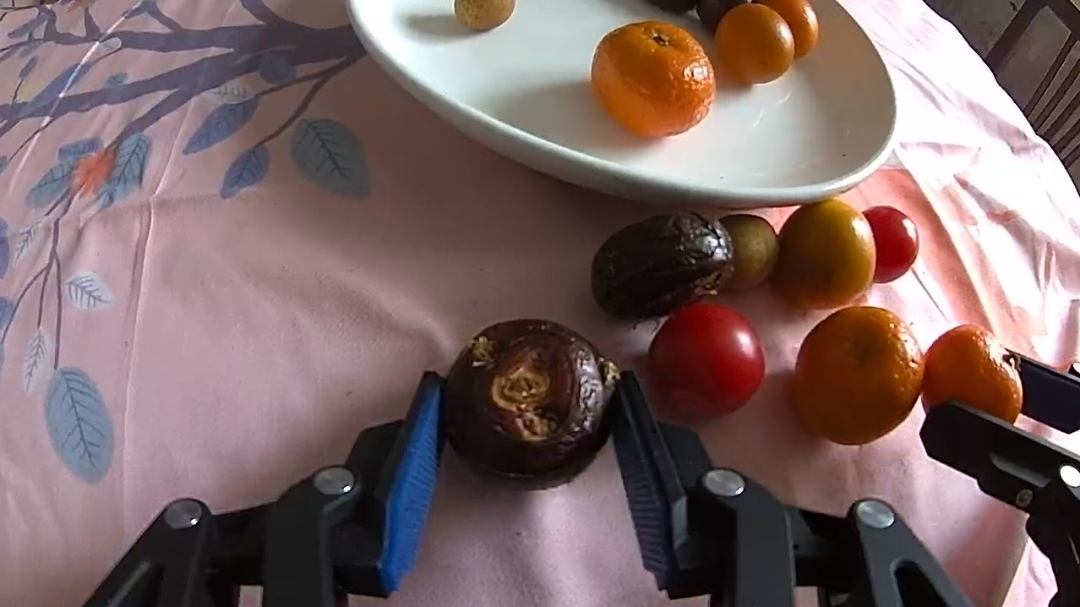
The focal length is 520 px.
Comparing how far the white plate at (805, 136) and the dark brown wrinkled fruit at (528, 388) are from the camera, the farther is the white plate.
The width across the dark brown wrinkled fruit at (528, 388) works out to 35 millimetres.
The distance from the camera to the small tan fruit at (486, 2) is 195 millimetres.
